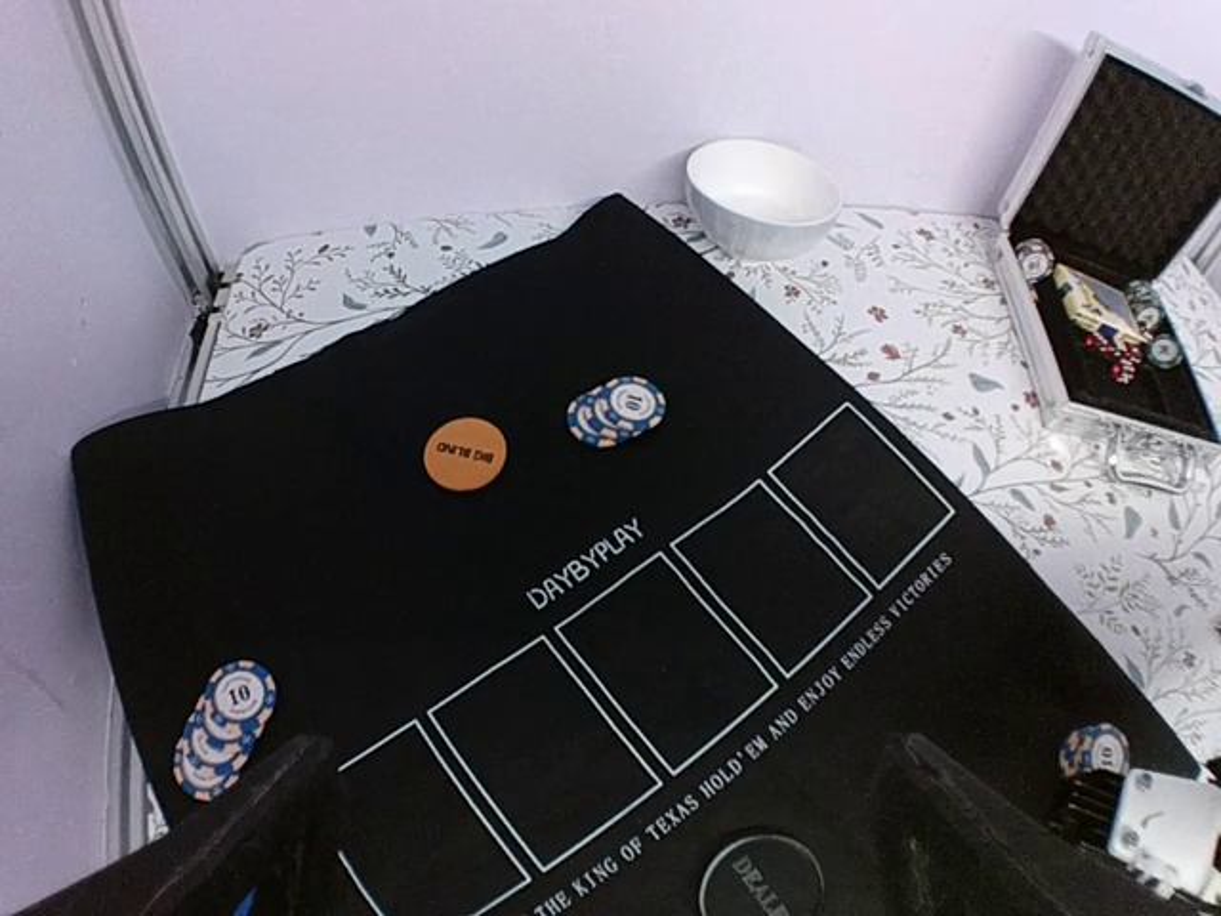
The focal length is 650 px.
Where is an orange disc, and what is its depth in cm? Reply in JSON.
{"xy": [468, 449], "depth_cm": 37.3}
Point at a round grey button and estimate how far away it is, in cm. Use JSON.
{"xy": [765, 876], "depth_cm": 25.1}
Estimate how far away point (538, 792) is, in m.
0.274
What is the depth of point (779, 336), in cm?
41.6
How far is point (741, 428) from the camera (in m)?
0.387
